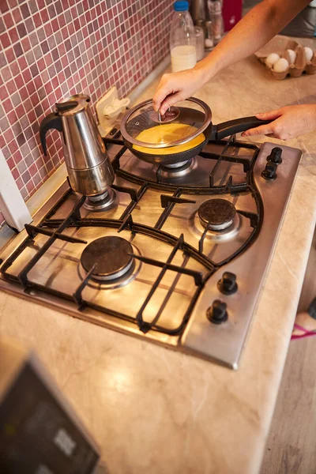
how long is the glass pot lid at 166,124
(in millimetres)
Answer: approximately 211 millimetres
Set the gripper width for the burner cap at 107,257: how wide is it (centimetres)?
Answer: approximately 10.1 centimetres
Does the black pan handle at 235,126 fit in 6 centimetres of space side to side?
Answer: yes
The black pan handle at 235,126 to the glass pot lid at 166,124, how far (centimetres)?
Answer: approximately 16.6 centimetres
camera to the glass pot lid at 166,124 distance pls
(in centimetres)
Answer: approximately 146.6 centimetres
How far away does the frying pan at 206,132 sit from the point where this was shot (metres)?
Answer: approximately 1.392 metres
